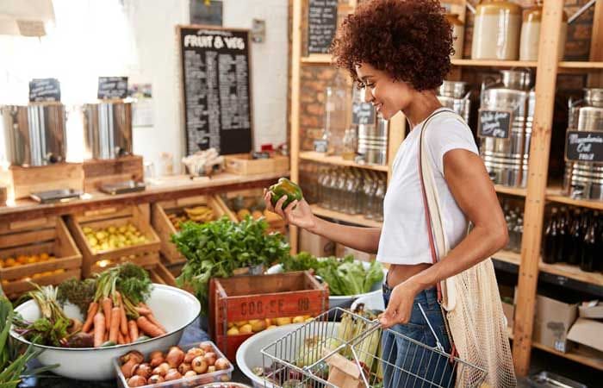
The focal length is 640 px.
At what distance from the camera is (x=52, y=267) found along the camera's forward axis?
358 centimetres

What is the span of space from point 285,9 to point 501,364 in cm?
399

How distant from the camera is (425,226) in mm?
1586

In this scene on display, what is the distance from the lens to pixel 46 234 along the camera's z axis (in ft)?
12.6

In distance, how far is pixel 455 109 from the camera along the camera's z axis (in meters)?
3.81

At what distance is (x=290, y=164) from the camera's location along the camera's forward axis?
4836 mm

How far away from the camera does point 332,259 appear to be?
2.83 meters

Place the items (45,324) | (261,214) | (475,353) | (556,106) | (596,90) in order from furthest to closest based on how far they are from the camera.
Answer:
1. (261,214)
2. (556,106)
3. (596,90)
4. (45,324)
5. (475,353)

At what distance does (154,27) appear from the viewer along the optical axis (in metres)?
4.43

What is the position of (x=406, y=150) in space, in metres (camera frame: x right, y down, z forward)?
(0.27, -0.11, 1.63)

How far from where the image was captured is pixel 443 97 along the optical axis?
12.5ft

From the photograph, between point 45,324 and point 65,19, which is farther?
point 65,19

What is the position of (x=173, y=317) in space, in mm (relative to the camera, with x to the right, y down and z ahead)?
(-451, 436, 2262)

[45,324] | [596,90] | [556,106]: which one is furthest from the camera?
[556,106]

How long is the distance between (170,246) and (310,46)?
1.66 meters

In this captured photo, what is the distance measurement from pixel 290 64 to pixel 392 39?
3.78 m

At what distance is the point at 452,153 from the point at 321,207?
3130 millimetres

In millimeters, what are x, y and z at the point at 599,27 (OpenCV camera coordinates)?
(1670, -935, 3596)

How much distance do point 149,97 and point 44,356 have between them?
2815 mm

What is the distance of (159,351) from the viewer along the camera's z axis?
1972 millimetres

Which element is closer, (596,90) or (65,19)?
(596,90)

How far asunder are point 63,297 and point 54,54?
7.69ft

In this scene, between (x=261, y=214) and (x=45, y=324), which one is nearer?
(x=45, y=324)
